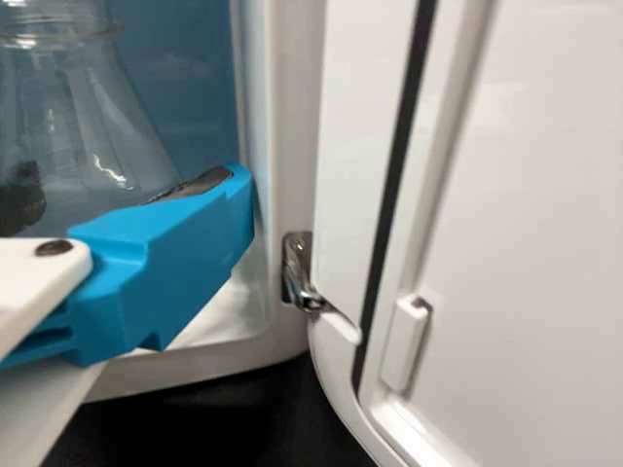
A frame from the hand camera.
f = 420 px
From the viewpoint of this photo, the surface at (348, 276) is 0.134 m away.
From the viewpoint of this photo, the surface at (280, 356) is 0.189 m away.
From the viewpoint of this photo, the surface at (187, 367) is 0.180 m away.
